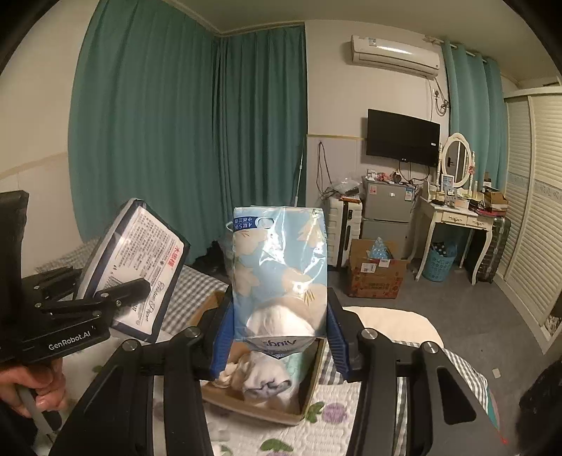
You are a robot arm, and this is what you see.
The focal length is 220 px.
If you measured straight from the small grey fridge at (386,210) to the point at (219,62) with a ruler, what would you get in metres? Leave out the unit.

2.19

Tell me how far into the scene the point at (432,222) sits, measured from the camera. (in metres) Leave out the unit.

1.43

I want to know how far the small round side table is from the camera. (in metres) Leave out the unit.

Not in this picture

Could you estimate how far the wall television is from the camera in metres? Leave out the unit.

1.56

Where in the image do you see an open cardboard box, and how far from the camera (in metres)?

(253,407), 0.21m

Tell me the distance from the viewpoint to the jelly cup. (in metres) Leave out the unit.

Not visible

